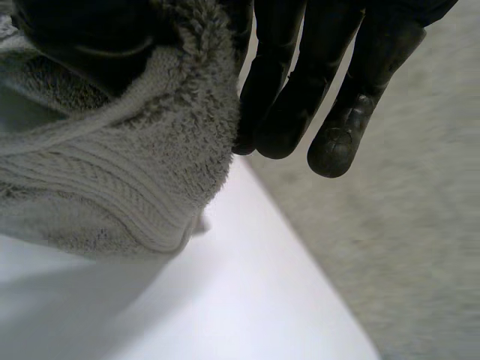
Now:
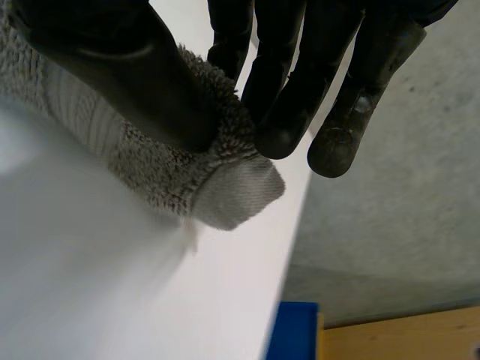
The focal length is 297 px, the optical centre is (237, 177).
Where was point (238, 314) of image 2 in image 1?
out of view
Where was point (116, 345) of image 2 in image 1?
out of view
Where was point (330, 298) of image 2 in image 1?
out of view
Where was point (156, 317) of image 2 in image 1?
out of view
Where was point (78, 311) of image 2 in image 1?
out of view
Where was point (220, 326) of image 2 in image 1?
out of view
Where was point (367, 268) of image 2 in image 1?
out of view
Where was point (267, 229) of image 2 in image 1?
out of view
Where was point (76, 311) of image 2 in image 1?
out of view
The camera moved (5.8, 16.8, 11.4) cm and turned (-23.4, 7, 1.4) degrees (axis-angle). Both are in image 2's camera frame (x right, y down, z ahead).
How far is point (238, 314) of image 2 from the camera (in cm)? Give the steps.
Match in image 1: out of view, so can't triangulate
Depth ≈ 31.4 cm
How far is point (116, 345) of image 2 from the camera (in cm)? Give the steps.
Match in image 1: out of view, so can't triangulate
Depth ≈ 19.5 cm
